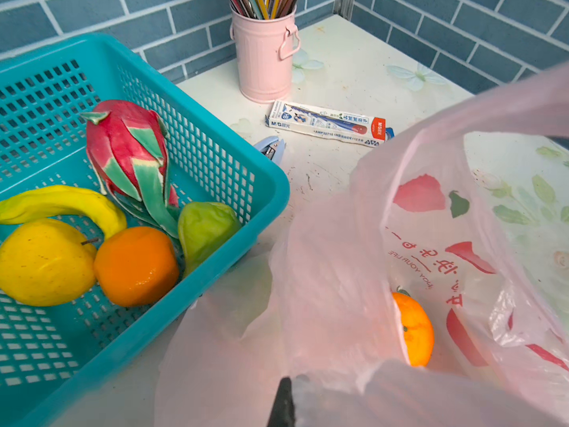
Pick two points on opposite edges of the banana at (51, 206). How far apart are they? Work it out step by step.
Physical size: about 13.8 cm
Opposite edges: (2, 200), (125, 217)
Size in the image = sqrt((125 - 2)^2 + (217 - 200)^2) = 124 px
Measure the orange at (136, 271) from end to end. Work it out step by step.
Physical size: about 7.2 cm
Opposite edges: (127, 229), (144, 304)
Size in the image = sqrt((144 - 127)^2 + (304 - 229)^2) = 77 px
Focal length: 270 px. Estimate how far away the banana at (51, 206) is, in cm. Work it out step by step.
Depth = focal length * physical size / size in the image = 270 * 13.8 / 124 = 30.0 cm
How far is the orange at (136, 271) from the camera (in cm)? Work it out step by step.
Depth = focal length * physical size / size in the image = 270 * 7.2 / 77 = 25.2 cm
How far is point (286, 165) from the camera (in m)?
0.392
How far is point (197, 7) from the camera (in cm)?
44.7
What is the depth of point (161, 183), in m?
0.307
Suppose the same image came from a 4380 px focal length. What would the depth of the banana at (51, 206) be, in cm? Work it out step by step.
Depth = focal length * physical size / size in the image = 4380 * 13.8 / 124 = 487.5 cm
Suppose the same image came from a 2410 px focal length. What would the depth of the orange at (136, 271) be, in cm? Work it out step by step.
Depth = focal length * physical size / size in the image = 2410 * 7.2 / 77 = 225.4 cm
